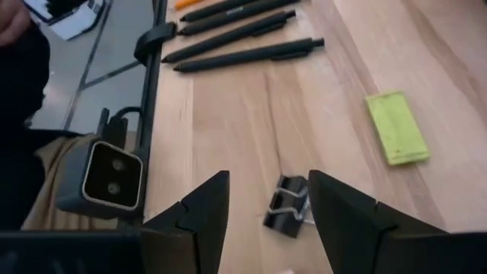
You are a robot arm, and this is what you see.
<question>In the gripper's frame of reference, is the small black binder clip up or down from the jaws' axis, and how much? Answer in a sentence.</question>
<answer>The up/down offset of the small black binder clip from the tool axis, in the end effector's frame, is 2.7cm down.</answer>
<question>From where this photo was taken, how far away is the small black binder clip? Answer in a sentence.</question>
<answer>The z-distance from the camera to the small black binder clip is 13.6cm.</answer>
<question>Exercise: find the lateral displacement from the fingertips to the small black binder clip. Answer in a sentence.</question>
<answer>To be in line with the small black binder clip, the fingertips should slide 1.4cm to the right.</answer>
